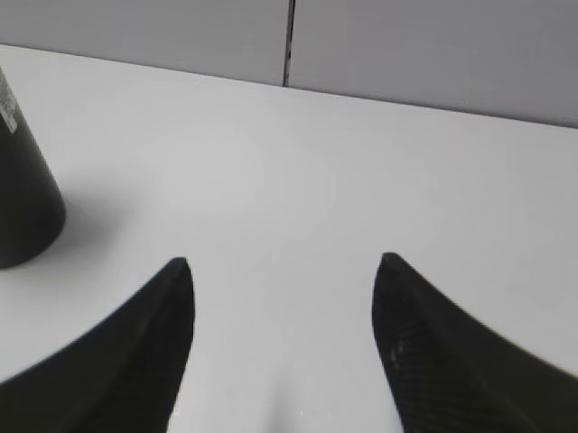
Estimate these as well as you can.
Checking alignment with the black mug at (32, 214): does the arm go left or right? left
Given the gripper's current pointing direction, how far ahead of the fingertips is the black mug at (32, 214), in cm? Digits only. 10.3
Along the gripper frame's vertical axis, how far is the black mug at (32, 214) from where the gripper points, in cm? down: 2.5
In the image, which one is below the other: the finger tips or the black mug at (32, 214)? the finger tips
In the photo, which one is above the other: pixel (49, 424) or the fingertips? the fingertips
